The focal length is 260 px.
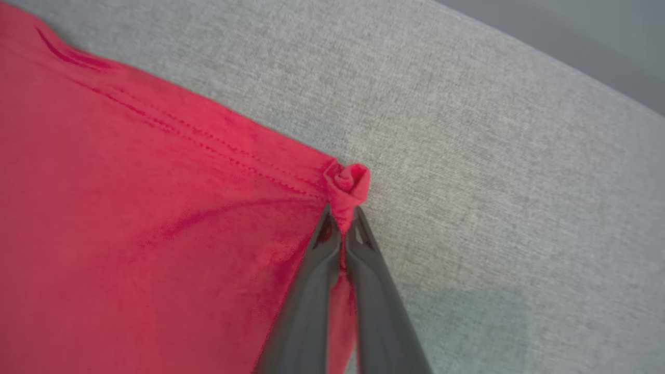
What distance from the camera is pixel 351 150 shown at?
0.113 m

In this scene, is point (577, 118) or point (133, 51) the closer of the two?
point (133, 51)

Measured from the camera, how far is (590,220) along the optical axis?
0.124 m

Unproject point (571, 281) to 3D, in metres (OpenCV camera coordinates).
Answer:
(0.114, 0.045, 0.116)

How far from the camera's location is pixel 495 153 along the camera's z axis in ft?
0.402

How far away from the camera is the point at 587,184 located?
0.416 feet

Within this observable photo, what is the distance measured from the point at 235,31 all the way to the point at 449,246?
136mm

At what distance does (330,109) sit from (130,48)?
90 millimetres

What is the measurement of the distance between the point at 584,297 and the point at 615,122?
9.9 centimetres

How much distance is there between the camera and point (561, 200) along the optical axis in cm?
12.4

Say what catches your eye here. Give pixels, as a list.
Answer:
- garment [130,234]

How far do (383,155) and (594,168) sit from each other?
4.58 inches

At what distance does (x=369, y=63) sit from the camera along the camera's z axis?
11.9 cm

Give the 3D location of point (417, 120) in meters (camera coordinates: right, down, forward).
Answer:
(0.040, -0.031, 0.119)

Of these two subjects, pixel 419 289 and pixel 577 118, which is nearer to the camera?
pixel 419 289

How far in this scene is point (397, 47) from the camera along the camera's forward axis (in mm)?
122

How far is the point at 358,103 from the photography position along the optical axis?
117mm

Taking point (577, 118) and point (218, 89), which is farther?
point (577, 118)
